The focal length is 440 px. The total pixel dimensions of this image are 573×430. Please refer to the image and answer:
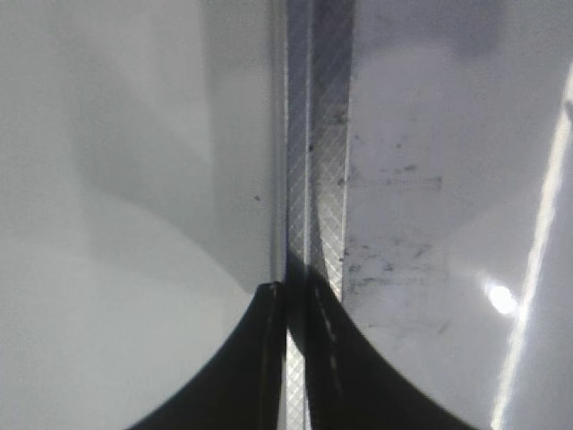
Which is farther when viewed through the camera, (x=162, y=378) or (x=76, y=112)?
(x=162, y=378)

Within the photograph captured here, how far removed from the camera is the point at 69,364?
0.13 m

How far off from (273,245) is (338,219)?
0.02 m

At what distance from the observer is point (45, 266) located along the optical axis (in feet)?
0.38

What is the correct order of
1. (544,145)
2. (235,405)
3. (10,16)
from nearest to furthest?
(235,405)
(10,16)
(544,145)

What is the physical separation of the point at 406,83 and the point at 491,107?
23 mm

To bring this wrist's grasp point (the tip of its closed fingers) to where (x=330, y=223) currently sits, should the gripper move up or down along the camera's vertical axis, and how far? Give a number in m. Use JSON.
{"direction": "up", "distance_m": 0.029}

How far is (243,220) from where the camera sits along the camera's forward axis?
121 mm

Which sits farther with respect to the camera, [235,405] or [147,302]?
[147,302]

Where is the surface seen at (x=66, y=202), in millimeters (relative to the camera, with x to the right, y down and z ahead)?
(-54, 0, 110)

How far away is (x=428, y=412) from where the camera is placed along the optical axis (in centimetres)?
6.4

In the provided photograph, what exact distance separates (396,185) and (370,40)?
0.04 metres

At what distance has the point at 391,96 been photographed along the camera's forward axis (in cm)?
10.5

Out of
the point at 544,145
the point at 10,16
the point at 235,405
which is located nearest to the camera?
the point at 235,405

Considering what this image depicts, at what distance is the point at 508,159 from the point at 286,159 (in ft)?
0.19

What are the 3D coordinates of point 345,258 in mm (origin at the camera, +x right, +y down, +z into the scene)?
(16, 16, 120)

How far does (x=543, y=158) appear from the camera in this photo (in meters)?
0.12

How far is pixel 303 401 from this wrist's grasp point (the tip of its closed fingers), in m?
0.03

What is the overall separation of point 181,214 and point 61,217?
0.03 meters

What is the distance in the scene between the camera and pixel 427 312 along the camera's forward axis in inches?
5.18

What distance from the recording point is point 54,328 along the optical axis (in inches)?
4.81

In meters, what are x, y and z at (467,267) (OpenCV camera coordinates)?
(0.052, 0.019, 0.128)

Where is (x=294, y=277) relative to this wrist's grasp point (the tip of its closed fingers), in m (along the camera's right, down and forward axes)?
(-0.001, -0.015, -0.001)

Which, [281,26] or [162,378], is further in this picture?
[162,378]

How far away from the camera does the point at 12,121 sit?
10.0 cm

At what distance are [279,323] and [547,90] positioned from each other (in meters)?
0.09

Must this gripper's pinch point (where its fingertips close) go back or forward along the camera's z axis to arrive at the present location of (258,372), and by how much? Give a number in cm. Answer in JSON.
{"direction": "back", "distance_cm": 4.3}
